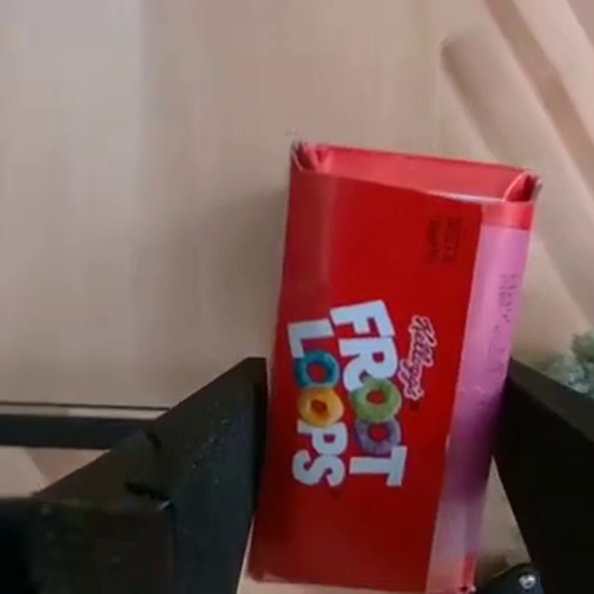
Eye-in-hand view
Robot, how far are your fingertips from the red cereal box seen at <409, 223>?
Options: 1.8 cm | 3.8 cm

3.8 cm

